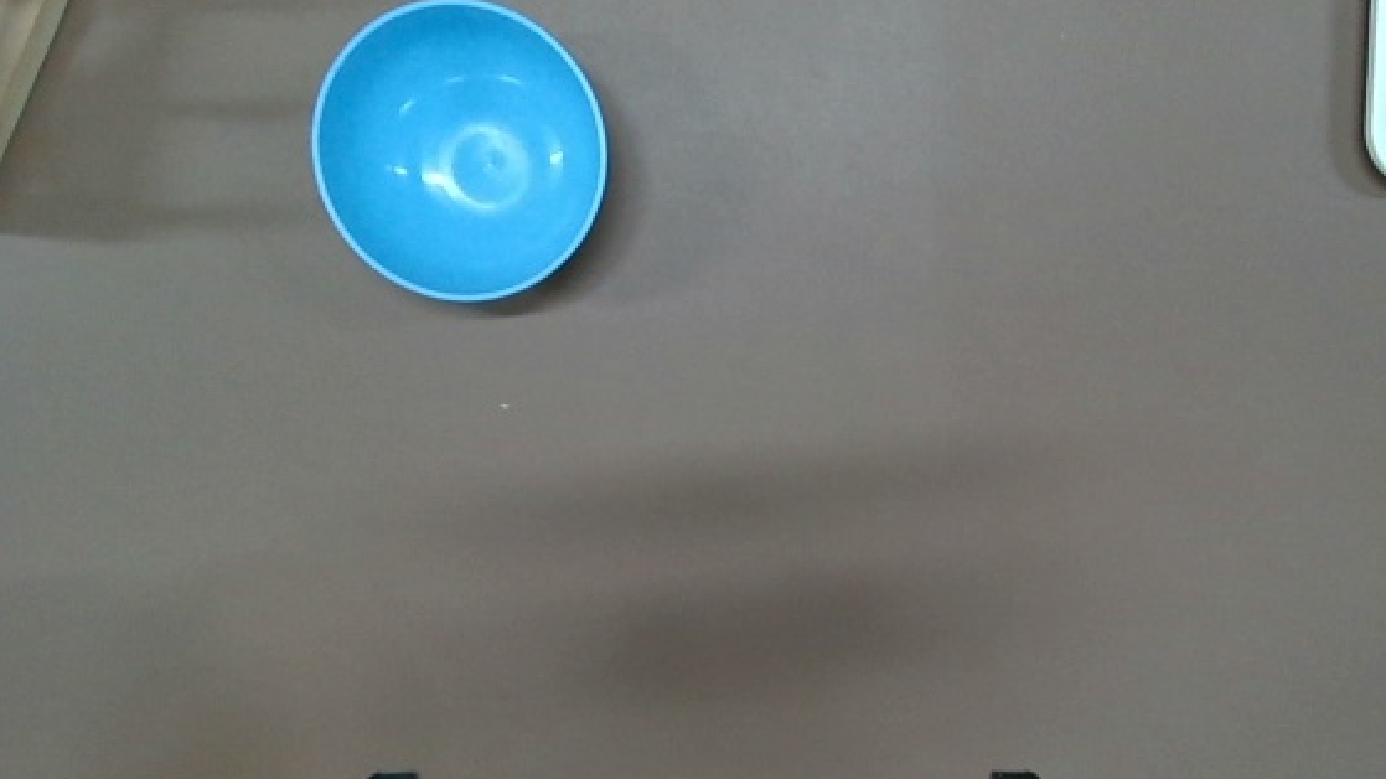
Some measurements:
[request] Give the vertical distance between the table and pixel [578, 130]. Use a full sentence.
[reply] Relative to the table, the height of pixel [578, 130] is 1 inch.
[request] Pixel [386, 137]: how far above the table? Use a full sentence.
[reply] Pixel [386, 137] is 1 inch above the table.
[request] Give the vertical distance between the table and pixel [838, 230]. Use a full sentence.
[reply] Measured up from the table, pixel [838, 230] is at 0 inches.
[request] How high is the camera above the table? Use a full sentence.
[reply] The camera is 20 inches above the table.
